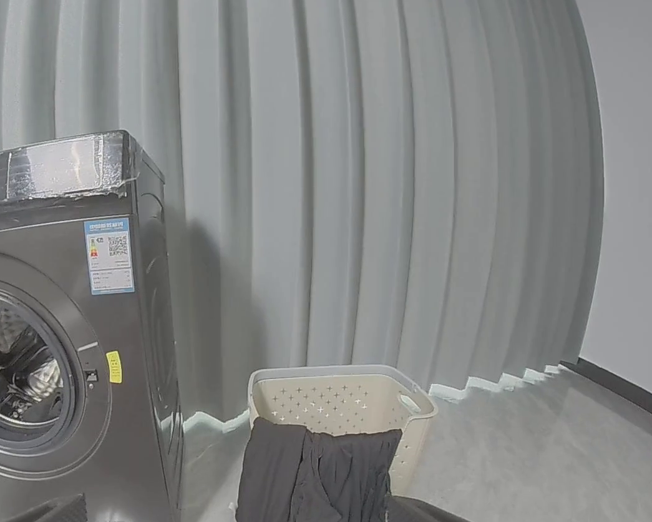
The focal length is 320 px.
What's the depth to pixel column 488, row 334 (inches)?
It's 58.2 inches away.
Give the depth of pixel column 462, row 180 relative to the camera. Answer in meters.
Roughly 1.323 meters from the viewpoint.
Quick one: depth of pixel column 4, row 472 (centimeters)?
33.1 centimeters.
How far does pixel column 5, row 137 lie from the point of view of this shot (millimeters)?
Around 687 millimeters.
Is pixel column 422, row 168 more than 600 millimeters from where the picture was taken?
yes
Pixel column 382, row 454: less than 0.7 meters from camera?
yes
